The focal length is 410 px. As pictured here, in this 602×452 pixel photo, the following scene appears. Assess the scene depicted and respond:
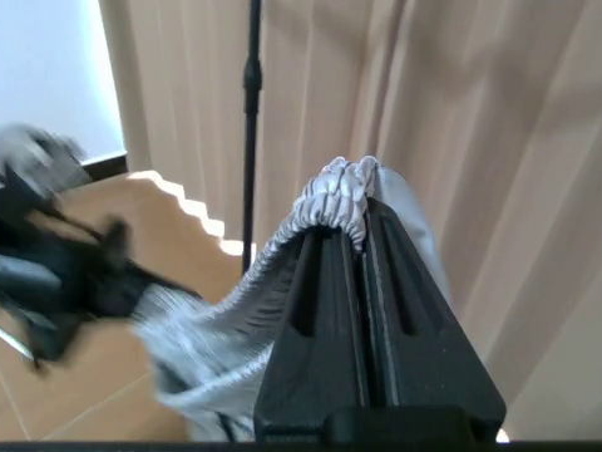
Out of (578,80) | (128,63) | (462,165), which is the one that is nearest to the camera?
(578,80)

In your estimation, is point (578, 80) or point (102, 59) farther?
point (102, 59)

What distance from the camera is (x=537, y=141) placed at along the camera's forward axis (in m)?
0.644

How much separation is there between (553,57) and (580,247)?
0.325 meters

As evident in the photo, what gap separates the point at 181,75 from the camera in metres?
1.210

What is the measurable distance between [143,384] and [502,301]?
2.981 ft

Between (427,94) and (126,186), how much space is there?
1.403 meters

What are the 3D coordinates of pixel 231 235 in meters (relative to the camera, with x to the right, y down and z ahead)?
(-0.245, 0.034, 1.445)

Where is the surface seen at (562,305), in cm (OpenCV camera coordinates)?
(49.6, 15.2, 74.0)

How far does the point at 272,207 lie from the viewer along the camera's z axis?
120.6 cm

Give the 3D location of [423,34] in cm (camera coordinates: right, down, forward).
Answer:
(20.7, -32.4, 67.6)

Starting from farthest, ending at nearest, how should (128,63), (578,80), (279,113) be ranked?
(128,63)
(279,113)
(578,80)

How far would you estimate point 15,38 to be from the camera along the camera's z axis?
1494 millimetres

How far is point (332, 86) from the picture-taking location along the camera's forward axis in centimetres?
83.5

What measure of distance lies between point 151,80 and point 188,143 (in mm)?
223

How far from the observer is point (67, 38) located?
1.568 metres

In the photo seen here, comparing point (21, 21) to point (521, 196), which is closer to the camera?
point (521, 196)

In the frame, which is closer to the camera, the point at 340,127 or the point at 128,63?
the point at 340,127

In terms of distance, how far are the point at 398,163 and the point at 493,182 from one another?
0.648 feet

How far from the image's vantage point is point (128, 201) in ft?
5.433

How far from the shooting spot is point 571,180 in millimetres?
643

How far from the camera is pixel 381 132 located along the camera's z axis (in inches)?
33.01

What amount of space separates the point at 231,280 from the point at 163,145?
54.2 centimetres
